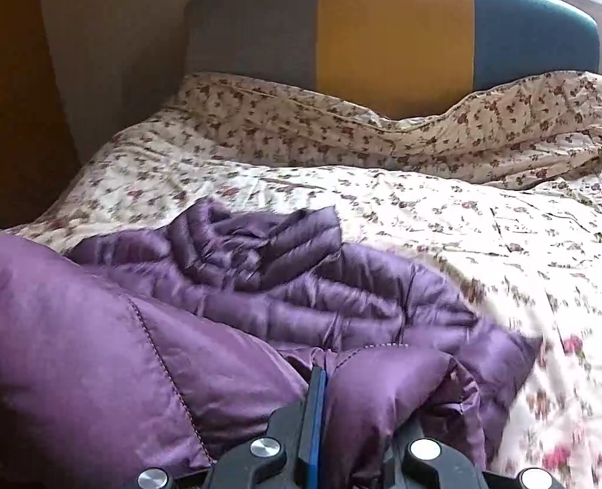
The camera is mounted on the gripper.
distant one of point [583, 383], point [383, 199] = point [383, 199]
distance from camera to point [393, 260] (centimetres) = 30.3
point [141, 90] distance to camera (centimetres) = 128.3
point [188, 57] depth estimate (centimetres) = 88.4
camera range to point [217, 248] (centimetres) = 35.0
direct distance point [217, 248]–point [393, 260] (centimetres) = 16.8
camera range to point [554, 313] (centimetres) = 28.0
